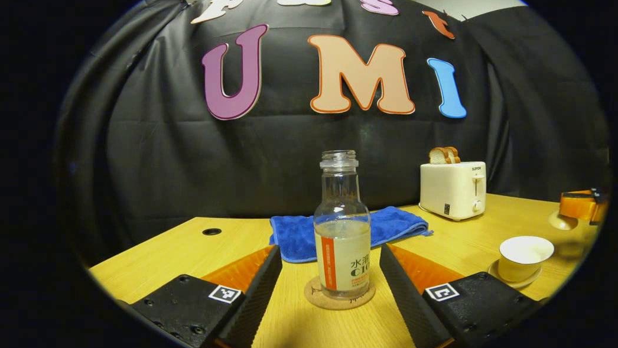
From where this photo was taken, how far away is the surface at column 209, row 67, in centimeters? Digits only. 36.7
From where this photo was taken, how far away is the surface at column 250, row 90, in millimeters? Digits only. 367
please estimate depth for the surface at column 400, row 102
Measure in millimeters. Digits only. 406
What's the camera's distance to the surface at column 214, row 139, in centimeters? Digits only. 41.0
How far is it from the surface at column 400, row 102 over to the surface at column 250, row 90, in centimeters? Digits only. 36.6
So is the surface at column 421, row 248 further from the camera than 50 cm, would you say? no
